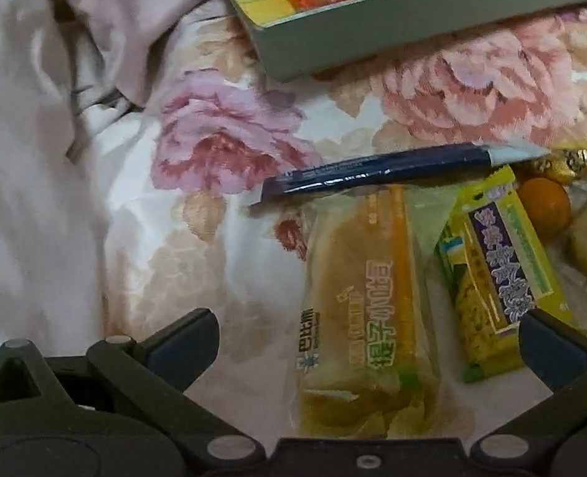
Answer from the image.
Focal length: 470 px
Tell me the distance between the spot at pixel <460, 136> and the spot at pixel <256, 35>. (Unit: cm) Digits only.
14.8
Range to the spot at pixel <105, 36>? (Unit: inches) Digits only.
12.5
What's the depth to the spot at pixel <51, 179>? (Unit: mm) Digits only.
221
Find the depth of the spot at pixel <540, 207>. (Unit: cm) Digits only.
21.9
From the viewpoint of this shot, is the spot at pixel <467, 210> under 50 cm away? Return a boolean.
true
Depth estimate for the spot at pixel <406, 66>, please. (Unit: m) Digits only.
0.277
